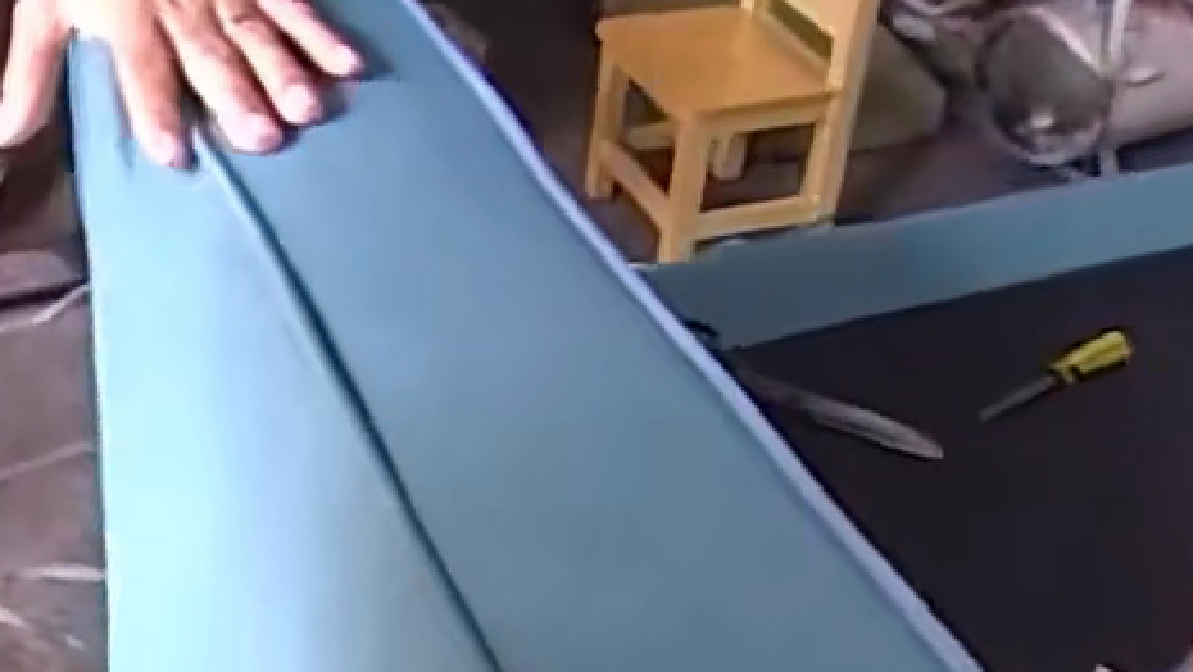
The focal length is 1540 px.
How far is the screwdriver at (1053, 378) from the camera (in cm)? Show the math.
Edges: (979, 416), (1130, 339)
Real size across the line of sight ≈ 10.7 cm
Size in the image = √((1130 − 979)² + (416 − 339)²) = 169 px
Distance from the camera = focal length × real size ÷ size in the image = 1540 × 10.7 ÷ 169 = 97.5 cm
